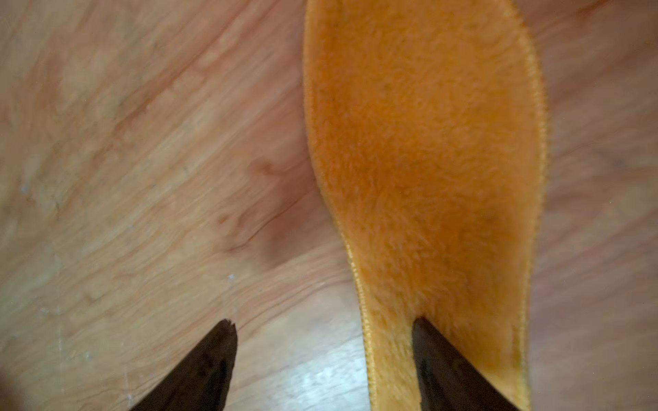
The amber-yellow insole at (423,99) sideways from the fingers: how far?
3.6 cm right
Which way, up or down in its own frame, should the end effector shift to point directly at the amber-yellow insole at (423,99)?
up
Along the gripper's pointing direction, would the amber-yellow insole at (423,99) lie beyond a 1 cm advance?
yes
